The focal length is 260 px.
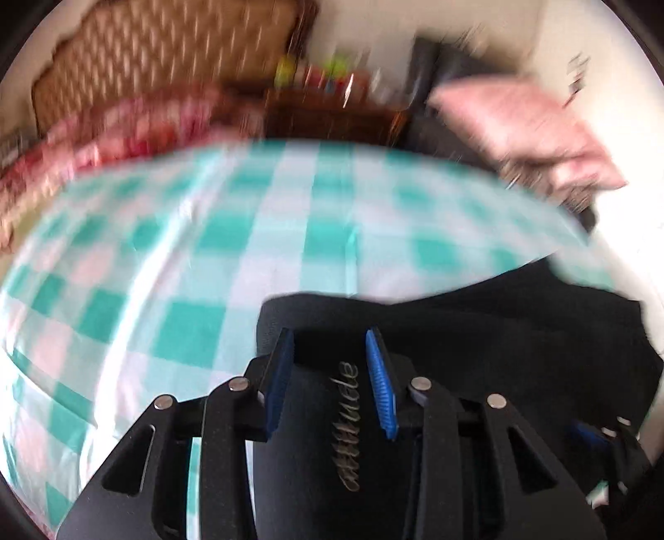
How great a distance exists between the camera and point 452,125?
75.1cm

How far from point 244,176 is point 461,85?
3.048 ft

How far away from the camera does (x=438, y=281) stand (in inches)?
8.86

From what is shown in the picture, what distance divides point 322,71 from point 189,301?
1187 millimetres

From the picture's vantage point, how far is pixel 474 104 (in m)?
0.61

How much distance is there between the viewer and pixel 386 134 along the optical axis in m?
0.92

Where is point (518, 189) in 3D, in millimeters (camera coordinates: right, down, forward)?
(427, -195, 449)

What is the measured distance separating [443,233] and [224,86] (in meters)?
1.29

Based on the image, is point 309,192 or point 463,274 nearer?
point 463,274

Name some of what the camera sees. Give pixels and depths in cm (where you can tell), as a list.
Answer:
- pants (498, 340)
- lettering (346, 423): 11.1 cm

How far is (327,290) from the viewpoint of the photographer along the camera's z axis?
204 millimetres

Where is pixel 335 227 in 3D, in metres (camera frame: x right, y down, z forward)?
(0.005, -0.047, 0.257)

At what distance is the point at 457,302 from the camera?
7.04 inches

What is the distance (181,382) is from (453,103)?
1.04 m

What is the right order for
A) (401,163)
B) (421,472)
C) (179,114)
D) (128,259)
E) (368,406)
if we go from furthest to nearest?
(179,114) → (401,163) → (128,259) → (368,406) → (421,472)

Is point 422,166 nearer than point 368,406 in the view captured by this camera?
No

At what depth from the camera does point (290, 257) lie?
0.733ft

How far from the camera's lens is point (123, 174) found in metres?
0.31
